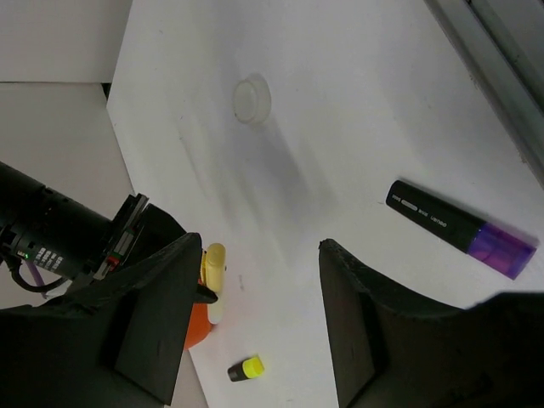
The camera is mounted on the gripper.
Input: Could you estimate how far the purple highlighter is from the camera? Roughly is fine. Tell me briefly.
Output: Depth: 9 inches.
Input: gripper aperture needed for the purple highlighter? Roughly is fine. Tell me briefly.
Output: About 1 inch, judging by the image.
